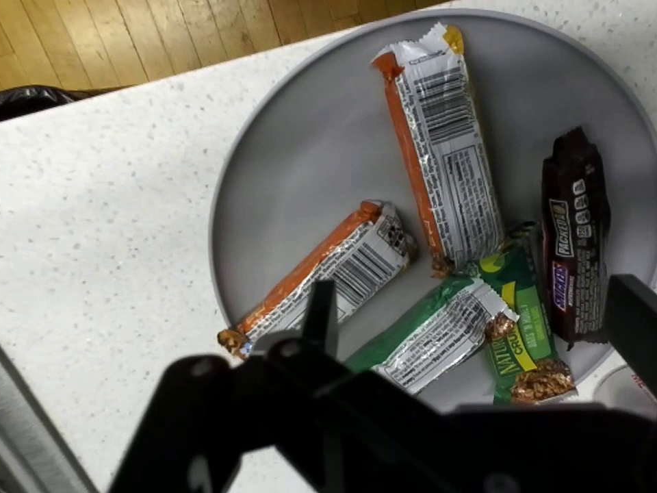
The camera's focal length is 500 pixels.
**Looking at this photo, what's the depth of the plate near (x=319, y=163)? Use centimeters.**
27.3 cm

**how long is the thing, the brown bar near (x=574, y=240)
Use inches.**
4.9 in

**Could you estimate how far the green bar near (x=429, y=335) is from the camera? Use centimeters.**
28.2 cm

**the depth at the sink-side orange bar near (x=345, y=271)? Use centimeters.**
28.0 cm

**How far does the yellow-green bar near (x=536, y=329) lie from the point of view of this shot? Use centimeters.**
29.3 cm

